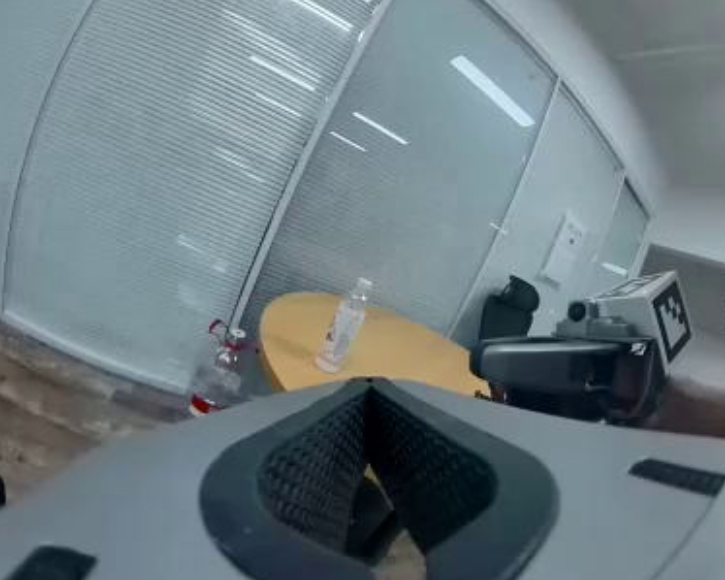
The spot at (625,196) — depth (cm)?

184.1

What depth does the camera see the spot at (378,6) at (cm)?

89.7

Kindly provide the distance between the spot at (328,127) and the spot at (212,227). I need it in cm.

62.4

Depth comparison between the spot at (328,127) and the spot at (607,117): which is farther?

spot at (607,117)

Is the spot at (256,24) or is the spot at (251,338) the farther one from the camera?

spot at (251,338)

If you stretched a string from the spot at (256,24) straight to the spot at (607,117), how long would it be (cm)?

230.6

Is the spot at (212,227) at less than 200 centimetres from the camera?

yes

